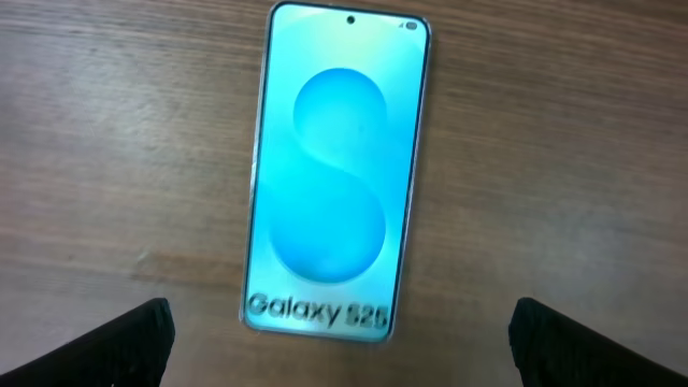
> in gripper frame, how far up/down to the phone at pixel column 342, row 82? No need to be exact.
Go 5 centimetres up.
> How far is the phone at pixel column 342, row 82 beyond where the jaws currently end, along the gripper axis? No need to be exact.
Still 9 centimetres.
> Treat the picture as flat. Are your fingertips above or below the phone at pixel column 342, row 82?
In the picture, the fingertips are below the phone at pixel column 342, row 82.
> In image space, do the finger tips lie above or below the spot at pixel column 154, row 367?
In the image, the finger tips are above the spot at pixel column 154, row 367.
